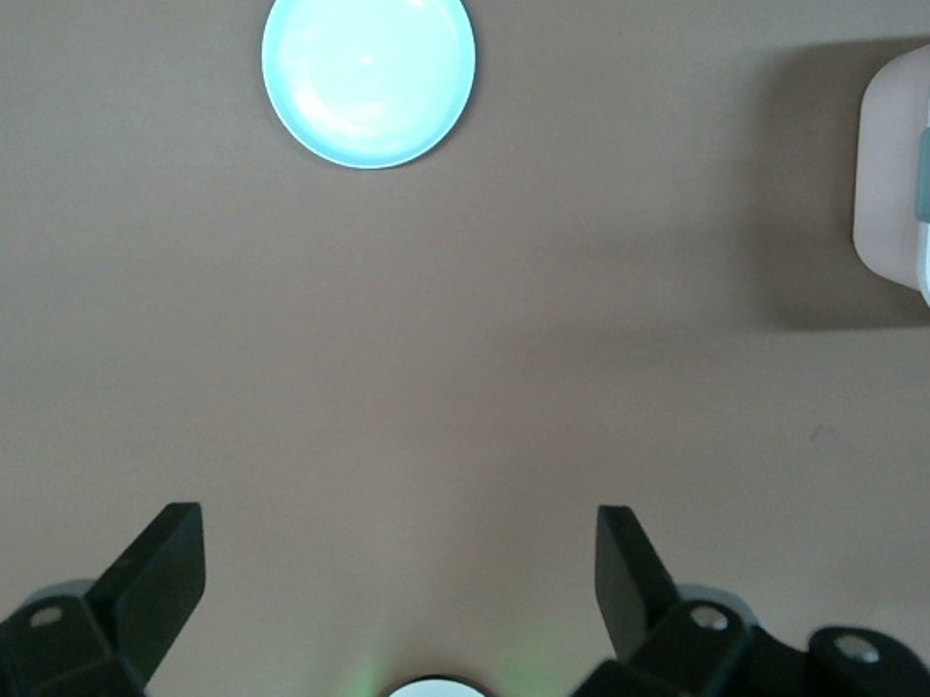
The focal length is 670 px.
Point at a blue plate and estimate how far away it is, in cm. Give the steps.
Pixel: (367, 57)
Opposite edges: (262, 57), (476, 57)
Size in the image = 476 - 262 = 214 px
Physical size ≈ 18.6 cm
Distance from the camera = focal length · physical size / size in the image = 670 · 18.6 / 214 = 58.2 cm
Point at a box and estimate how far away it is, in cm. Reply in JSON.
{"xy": [925, 181], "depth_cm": 45.4}
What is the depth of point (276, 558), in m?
0.689
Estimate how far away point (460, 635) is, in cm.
69.8
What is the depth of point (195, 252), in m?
0.631
